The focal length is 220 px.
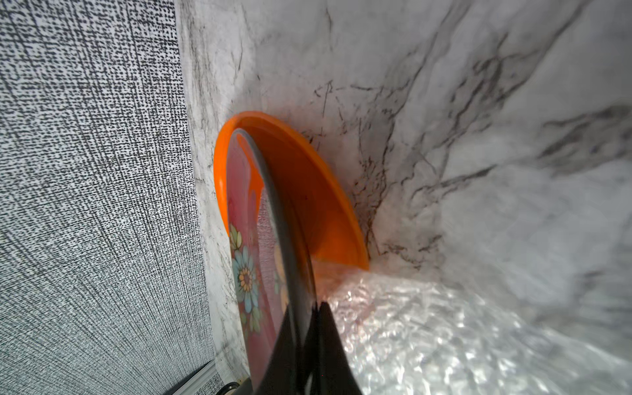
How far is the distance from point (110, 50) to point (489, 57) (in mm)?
280

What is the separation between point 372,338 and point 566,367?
0.08 metres

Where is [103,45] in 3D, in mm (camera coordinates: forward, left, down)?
(194, 180, -120)

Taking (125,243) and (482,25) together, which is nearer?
(482,25)

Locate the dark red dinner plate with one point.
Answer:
[244, 205]

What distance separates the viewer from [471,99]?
2.66 inches

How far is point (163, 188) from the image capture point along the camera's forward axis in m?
0.31

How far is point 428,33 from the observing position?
70mm

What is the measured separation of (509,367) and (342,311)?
0.253 ft

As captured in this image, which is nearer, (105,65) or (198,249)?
(105,65)

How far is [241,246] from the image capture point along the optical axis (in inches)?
6.22

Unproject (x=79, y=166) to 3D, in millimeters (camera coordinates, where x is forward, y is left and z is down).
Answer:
(237, 246, -25)

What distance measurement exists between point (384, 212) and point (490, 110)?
0.169 ft

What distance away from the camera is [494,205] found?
72 millimetres

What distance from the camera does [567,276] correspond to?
65 millimetres

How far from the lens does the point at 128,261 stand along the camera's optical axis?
352 mm

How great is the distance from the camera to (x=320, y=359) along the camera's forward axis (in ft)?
0.22

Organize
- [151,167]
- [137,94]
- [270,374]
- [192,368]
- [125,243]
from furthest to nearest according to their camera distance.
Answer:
[192,368], [125,243], [151,167], [137,94], [270,374]

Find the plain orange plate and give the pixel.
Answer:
[308,191]
